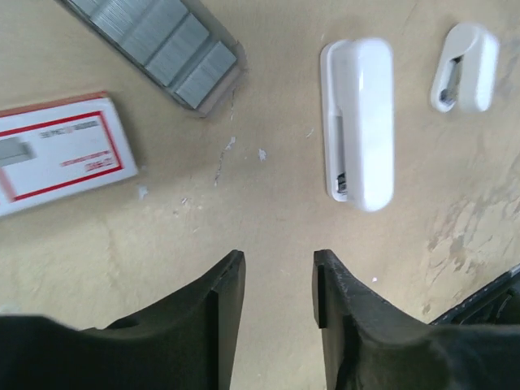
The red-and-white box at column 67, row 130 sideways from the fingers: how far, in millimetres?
89 millimetres to the left
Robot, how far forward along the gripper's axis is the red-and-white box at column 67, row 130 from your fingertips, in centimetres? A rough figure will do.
4 centimetres
